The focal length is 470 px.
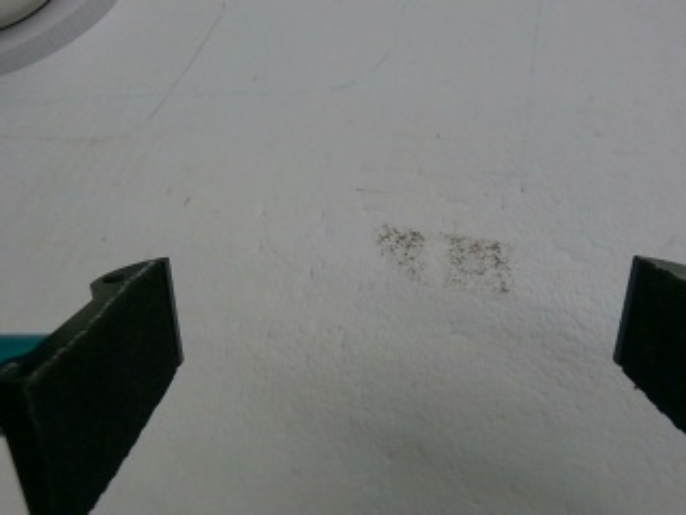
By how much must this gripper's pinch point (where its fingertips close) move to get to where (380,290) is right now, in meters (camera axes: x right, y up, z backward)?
(0.004, -0.006, -0.060)

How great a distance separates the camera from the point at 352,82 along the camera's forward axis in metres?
0.240

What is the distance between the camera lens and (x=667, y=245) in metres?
0.154

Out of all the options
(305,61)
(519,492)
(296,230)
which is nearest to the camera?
(519,492)

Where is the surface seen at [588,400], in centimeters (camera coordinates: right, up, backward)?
(7.2, -4.2, -13.5)

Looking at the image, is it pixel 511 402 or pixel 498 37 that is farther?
pixel 498 37

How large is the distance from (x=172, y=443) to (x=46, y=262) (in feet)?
0.405

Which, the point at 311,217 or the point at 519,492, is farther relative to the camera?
the point at 311,217

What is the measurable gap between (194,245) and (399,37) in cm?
15.5

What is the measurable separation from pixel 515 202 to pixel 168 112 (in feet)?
0.652

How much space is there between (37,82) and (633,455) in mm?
401

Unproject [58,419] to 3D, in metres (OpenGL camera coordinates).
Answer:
(-0.038, -0.022, -0.062)

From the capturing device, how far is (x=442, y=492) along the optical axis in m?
0.132

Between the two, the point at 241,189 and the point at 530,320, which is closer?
the point at 530,320

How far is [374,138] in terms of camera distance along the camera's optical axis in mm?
215

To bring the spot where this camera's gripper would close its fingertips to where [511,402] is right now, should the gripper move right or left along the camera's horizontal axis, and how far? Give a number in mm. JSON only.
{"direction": "right", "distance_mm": 41}

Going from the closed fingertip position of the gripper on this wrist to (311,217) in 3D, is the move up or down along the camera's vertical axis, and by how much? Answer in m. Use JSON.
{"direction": "up", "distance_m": 0.023}

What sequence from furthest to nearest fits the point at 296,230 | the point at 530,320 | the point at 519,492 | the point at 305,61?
the point at 305,61 → the point at 296,230 → the point at 530,320 → the point at 519,492

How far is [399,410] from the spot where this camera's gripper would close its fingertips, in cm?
5.5

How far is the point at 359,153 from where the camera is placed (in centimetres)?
21.2

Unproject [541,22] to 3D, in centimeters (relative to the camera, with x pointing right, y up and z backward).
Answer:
(9.9, 11.7, -22.9)

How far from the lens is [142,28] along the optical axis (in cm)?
33.2

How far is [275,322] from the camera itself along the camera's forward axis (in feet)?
0.576

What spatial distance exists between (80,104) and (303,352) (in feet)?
0.795

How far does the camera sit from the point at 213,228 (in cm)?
21.0

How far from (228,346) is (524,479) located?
0.354 feet

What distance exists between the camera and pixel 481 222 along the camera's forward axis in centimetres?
17.7
